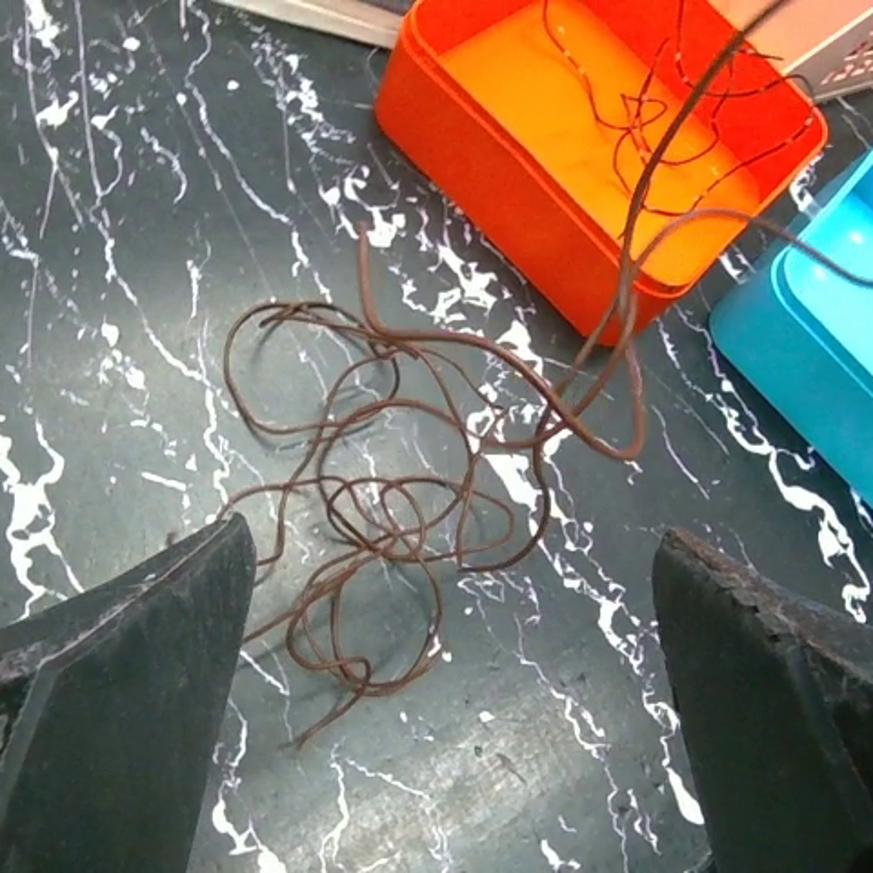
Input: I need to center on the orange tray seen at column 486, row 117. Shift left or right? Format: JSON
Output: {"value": "right"}
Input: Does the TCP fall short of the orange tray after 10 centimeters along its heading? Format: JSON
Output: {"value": true}
